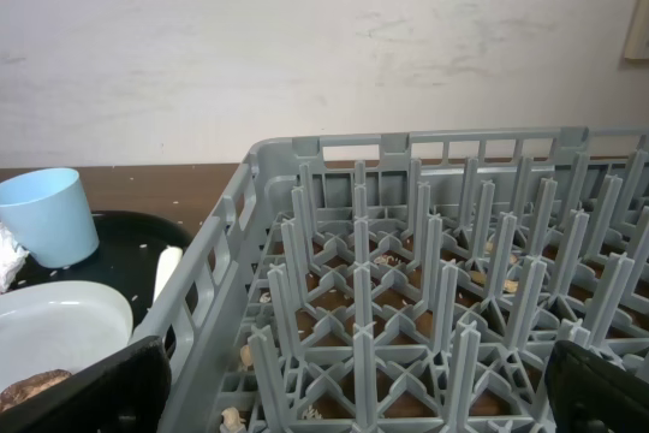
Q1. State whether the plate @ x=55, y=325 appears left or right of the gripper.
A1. Going by the photo, left.

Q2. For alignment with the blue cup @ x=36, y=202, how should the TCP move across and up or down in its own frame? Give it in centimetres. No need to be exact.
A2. Shift 29 centimetres left and 6 centimetres down.

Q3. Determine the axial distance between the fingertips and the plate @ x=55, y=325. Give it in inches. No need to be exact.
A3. Something like 7 inches.

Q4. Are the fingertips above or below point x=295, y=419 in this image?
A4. In the image, the fingertips are above point x=295, y=419.

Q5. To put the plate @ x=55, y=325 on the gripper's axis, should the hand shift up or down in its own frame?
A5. Move the gripper down.

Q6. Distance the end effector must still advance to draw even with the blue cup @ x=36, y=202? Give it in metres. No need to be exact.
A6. 0.25 metres more.

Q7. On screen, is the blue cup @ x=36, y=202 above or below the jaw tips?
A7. In the picture, the blue cup @ x=36, y=202 is above the jaw tips.

